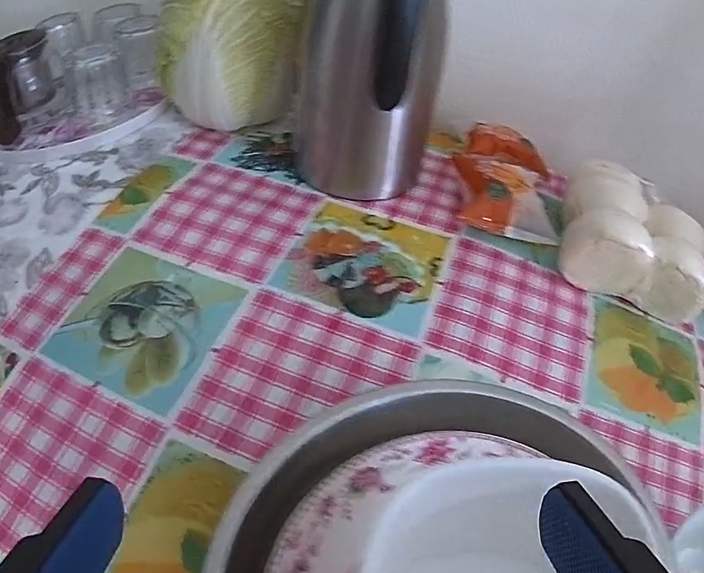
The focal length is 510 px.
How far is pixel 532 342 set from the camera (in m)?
0.358

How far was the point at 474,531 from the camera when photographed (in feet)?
0.587

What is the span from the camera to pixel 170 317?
0.337m

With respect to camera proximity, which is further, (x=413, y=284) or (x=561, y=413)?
(x=413, y=284)

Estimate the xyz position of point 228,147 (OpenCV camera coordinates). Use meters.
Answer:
(-0.122, -0.141, 0.485)

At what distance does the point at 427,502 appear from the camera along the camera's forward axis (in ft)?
0.522

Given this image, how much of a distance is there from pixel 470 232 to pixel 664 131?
0.956 ft

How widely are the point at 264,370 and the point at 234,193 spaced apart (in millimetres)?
183

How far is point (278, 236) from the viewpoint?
0.399m

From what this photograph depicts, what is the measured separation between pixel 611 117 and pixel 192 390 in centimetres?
51.1

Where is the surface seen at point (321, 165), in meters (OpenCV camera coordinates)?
(-0.026, -0.107, 0.434)

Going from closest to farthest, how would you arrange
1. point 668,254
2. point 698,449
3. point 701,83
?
1. point 698,449
2. point 668,254
3. point 701,83

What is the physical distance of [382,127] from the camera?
400 millimetres

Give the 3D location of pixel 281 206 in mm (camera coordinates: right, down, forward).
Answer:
(-60, -70, 428)

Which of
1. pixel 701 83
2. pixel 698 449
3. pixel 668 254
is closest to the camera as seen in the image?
pixel 698 449

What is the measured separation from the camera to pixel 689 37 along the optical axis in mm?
394

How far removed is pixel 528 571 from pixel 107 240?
0.379 metres

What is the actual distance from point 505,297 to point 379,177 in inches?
5.92

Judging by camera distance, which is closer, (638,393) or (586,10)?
(638,393)

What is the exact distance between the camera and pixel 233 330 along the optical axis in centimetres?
33.6

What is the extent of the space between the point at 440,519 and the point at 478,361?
7.17 inches

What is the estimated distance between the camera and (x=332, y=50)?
359 mm

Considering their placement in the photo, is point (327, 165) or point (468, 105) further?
point (468, 105)
